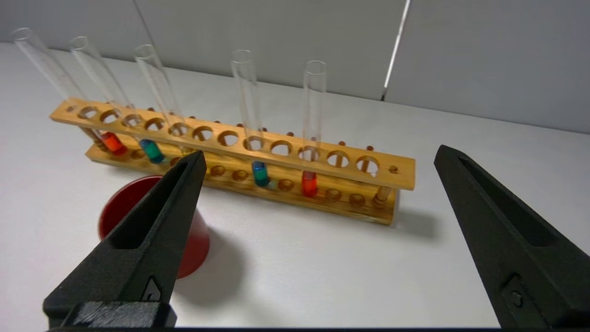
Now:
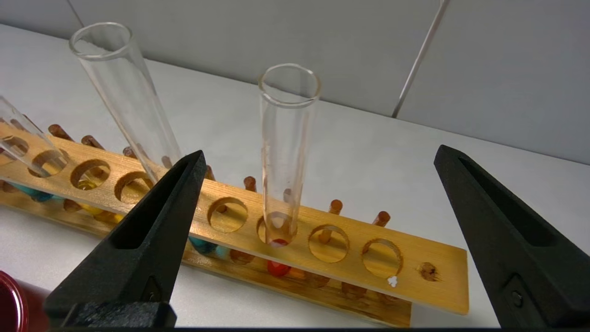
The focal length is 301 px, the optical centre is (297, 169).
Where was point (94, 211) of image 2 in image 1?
hidden
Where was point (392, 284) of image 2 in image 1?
[373, 176]
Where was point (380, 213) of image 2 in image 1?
[368, 146]
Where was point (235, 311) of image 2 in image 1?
[283, 219]
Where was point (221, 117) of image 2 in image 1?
[260, 108]
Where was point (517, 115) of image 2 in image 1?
[467, 91]
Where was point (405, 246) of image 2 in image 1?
[380, 158]
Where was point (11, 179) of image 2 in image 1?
[160, 138]
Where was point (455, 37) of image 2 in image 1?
[414, 41]
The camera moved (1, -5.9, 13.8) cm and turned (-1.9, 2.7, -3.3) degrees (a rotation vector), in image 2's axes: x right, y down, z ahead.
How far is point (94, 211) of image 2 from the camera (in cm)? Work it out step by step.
In image 1: hidden, so can't triangulate
Depth ≈ 23.3 cm
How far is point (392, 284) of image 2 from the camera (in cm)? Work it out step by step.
In image 1: (373, 176)
Lens distortion: small
Without the rotation = (373, 176) rotated by (1.9, -2.7, 3.3) degrees = (358, 170)
Parallax in y = 170 - 284 = -114 px
Pixels from centre = 170 - 169 = 1 px
Depth = (focal length · move down - pixels from centre · move ahead) / parallax = (301 · (-5.9) - 1 · 13.8) / (-114) = (-1775.9 - 13.8) / (-114) = -1789.7 / (-114) = 15.7 cm
